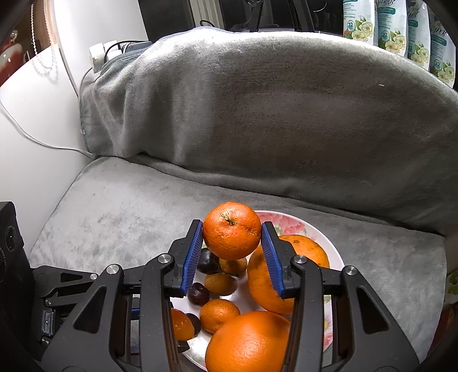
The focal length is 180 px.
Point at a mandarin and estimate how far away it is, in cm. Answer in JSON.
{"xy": [231, 230], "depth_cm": 10.6}
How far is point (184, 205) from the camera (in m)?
0.25
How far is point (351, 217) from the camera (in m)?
0.19
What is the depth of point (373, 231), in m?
0.17
